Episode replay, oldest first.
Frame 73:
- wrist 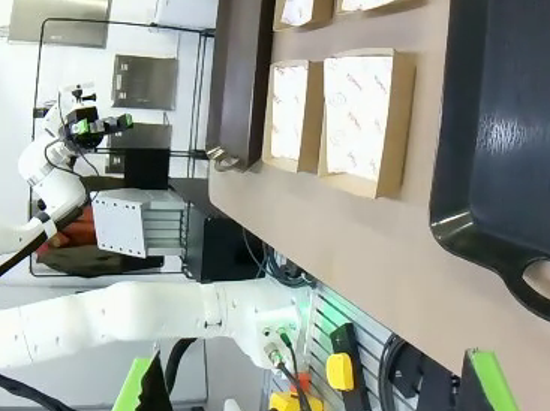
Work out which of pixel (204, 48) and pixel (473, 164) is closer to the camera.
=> Pixel (473, 164)
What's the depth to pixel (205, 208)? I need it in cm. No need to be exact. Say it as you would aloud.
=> One hundred ninety-one centimetres
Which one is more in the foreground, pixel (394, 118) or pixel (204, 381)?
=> Pixel (394, 118)
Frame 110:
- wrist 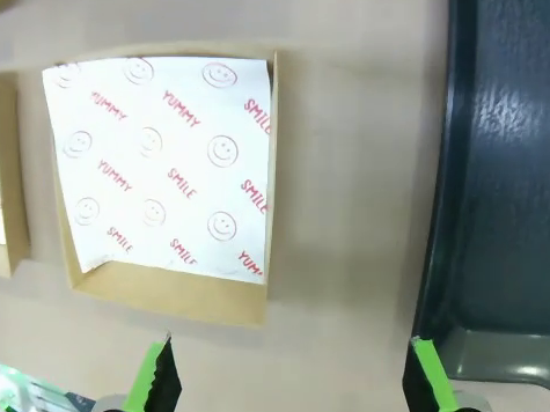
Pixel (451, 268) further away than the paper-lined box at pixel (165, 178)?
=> No
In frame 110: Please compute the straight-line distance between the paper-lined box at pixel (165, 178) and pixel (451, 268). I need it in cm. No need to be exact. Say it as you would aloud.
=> Seventeen centimetres
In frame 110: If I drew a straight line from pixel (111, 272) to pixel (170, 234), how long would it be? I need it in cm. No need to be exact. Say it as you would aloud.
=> Five centimetres
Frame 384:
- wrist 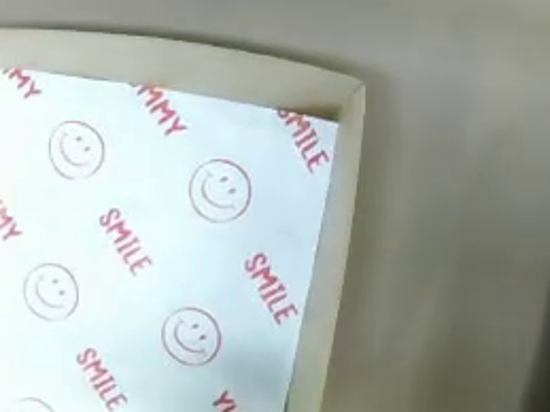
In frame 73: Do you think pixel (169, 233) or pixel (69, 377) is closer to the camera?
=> Pixel (169, 233)
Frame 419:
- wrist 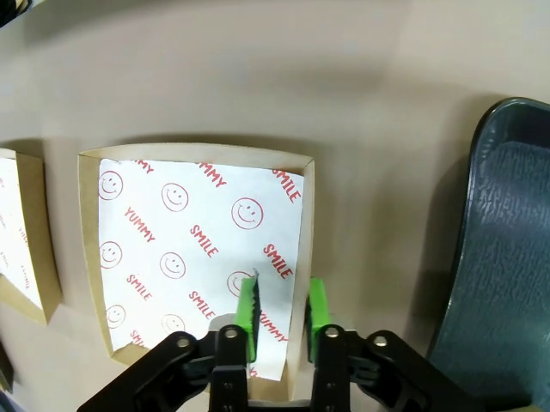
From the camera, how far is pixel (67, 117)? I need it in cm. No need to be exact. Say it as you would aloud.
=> Eighteen centimetres
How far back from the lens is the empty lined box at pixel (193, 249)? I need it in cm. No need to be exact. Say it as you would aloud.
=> Eighteen centimetres
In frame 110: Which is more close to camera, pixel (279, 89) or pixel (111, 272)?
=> Pixel (279, 89)
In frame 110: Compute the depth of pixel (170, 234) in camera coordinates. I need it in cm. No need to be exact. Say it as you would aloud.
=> Twenty-five centimetres
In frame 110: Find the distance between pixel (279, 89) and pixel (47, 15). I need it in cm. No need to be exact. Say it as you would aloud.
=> Seventeen centimetres
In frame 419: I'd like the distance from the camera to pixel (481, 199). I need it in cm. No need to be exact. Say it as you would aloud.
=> Fourteen centimetres
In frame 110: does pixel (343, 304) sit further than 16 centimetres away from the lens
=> Yes
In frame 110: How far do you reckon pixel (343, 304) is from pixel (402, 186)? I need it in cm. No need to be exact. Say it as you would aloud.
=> Eight centimetres
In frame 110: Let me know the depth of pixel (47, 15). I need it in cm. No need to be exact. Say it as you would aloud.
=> Twenty-three centimetres
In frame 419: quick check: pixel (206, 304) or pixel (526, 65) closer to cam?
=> Pixel (526, 65)
